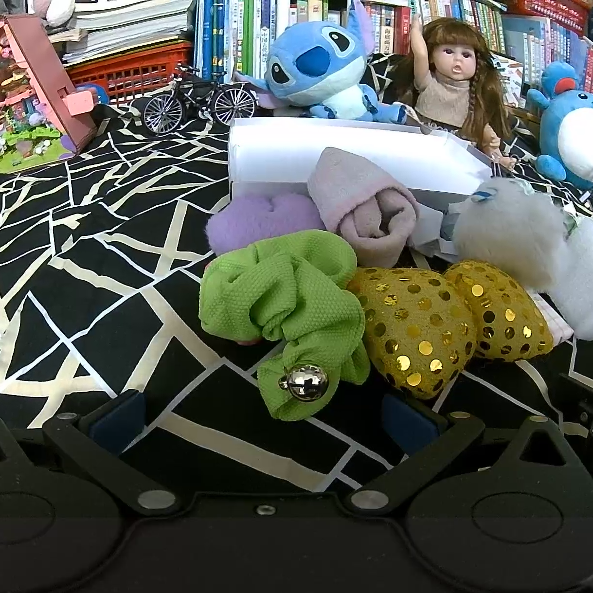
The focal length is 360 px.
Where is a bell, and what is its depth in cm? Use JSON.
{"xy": [307, 383], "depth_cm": 12.3}
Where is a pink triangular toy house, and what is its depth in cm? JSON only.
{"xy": [25, 98], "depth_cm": 36.5}
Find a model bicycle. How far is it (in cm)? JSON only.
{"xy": [200, 100], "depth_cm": 49.3}
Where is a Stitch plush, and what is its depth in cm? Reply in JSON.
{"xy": [316, 68], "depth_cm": 40.2}
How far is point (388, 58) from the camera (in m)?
0.47
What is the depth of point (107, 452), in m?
0.07
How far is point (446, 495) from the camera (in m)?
0.05
